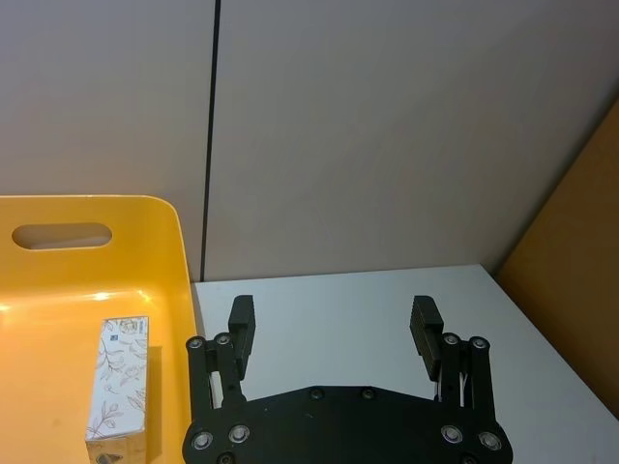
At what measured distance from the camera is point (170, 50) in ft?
0.939

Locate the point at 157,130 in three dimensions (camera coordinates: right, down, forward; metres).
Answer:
(-0.131, -0.087, 0.322)

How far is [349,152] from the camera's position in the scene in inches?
15.35

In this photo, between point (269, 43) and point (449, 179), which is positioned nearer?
point (269, 43)

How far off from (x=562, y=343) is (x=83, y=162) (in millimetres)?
583

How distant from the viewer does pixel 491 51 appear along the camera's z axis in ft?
1.179

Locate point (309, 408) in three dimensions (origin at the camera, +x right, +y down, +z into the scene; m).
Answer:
(-0.001, 0.054, 0.116)

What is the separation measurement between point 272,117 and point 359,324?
25.4 cm

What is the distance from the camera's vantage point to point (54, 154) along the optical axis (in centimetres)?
31.1

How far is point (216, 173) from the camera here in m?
0.363

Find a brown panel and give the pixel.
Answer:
(581, 250)

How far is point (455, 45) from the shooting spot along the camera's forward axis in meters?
0.346

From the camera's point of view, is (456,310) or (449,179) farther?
(456,310)

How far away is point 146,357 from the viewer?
11.36 inches

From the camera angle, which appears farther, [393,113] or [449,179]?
[449,179]

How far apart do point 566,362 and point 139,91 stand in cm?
55.7

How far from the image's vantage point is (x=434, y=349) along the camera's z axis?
14.7 cm

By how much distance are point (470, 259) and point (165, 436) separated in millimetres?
462
